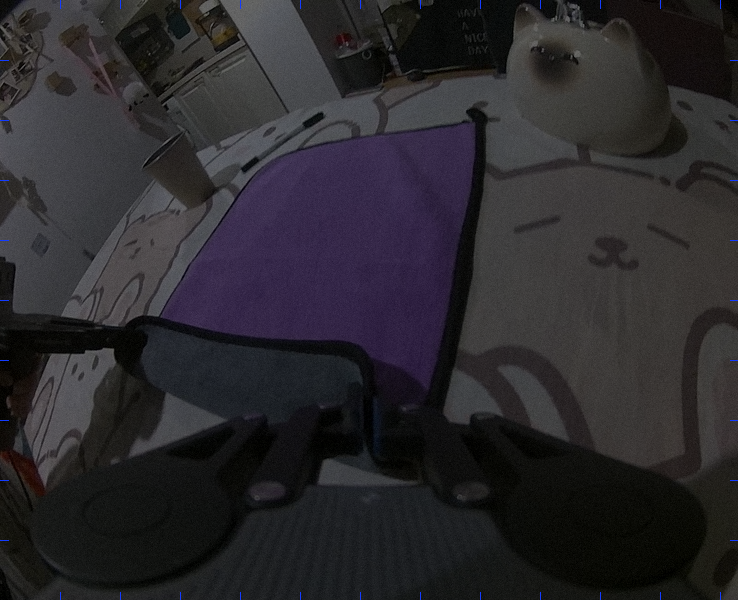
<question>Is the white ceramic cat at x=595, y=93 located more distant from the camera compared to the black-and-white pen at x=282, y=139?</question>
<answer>No</answer>
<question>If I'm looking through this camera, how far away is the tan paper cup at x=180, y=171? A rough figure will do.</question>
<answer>393 mm</answer>
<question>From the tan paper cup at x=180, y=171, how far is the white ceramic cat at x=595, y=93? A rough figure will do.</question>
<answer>486 mm</answer>
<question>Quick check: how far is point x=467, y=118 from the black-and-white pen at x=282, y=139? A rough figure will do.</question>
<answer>270 mm</answer>
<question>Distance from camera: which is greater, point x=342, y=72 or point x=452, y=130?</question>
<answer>Point x=342, y=72</answer>
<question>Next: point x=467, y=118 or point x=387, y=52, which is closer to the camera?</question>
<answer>Point x=467, y=118</answer>
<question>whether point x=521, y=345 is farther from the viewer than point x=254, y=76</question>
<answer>No</answer>
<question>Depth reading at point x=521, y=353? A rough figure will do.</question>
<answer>169 mm</answer>
